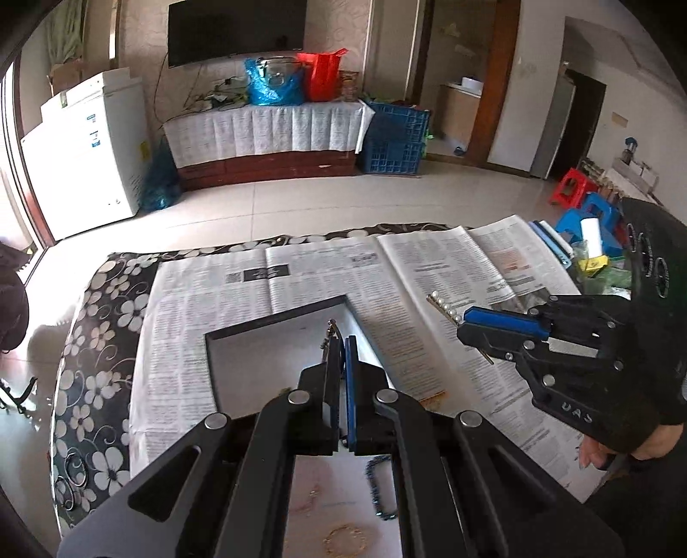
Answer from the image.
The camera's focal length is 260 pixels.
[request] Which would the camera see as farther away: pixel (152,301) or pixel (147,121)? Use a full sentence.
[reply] Measured from the camera, the farther of pixel (152,301) and pixel (147,121) is pixel (147,121).
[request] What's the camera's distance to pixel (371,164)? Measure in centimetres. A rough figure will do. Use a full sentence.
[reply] Pixel (371,164) appears at a camera distance of 164 centimeters.
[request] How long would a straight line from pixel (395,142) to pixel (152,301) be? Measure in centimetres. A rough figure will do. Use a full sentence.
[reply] A string stretched from pixel (395,142) to pixel (152,301) would measure 168 centimeters.
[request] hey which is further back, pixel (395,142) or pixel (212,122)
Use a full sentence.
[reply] Of pixel (395,142) and pixel (212,122), the camera is farther from pixel (395,142).
